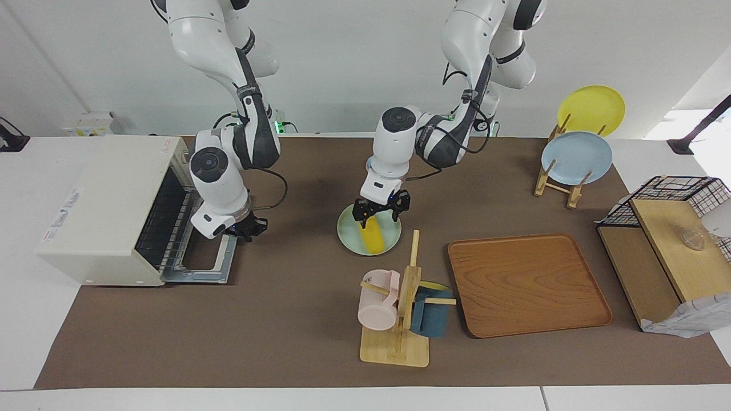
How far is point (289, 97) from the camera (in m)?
1.841
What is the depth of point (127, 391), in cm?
77.1
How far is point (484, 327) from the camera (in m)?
0.857
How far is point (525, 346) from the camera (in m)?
0.839
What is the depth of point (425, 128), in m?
0.754
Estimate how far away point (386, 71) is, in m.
1.741
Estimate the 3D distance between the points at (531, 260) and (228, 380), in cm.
82.3
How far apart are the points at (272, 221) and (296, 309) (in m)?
0.278
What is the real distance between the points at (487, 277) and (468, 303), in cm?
9.7
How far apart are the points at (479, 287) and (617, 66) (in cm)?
156.3
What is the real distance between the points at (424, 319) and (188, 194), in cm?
77.1
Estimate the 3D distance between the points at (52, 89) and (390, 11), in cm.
167.9
